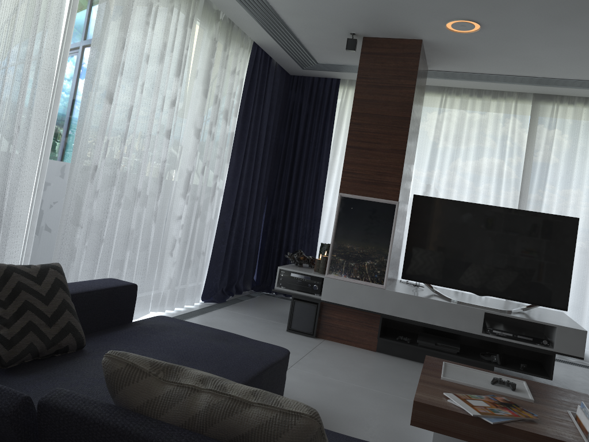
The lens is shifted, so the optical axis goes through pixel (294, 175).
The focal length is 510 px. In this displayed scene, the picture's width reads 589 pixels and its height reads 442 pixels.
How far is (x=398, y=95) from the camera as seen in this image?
418cm

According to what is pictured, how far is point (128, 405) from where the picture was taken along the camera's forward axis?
3.23 ft

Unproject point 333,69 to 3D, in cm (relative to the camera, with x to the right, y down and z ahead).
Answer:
(42, -114, 545)

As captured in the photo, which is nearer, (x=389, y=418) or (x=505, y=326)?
(x=389, y=418)

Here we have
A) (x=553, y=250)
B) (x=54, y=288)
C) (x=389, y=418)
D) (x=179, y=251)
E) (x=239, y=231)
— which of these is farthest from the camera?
(x=239, y=231)

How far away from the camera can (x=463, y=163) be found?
5401 mm

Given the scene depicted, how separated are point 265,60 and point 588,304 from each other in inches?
158

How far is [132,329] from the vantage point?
8.07ft

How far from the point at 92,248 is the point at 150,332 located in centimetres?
101

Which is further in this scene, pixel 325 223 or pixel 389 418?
pixel 325 223

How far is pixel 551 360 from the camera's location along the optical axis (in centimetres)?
364

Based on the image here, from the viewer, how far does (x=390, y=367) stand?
367cm

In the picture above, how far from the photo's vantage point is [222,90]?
4643 millimetres

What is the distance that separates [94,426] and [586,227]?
5151mm

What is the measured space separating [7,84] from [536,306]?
3.87m

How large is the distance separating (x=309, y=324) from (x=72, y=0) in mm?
2909

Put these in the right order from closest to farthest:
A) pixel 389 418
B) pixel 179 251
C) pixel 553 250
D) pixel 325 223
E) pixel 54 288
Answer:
pixel 54 288, pixel 389 418, pixel 553 250, pixel 179 251, pixel 325 223

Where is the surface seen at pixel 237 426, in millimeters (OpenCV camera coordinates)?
(-103, 450, 911)

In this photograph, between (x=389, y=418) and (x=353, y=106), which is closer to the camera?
(x=389, y=418)

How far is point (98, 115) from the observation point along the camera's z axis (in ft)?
10.2

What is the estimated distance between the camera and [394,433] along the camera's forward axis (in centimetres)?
254

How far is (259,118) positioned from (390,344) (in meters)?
2.59

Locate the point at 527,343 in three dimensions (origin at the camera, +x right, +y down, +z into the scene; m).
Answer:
(1.67, 1.21, 3.65)
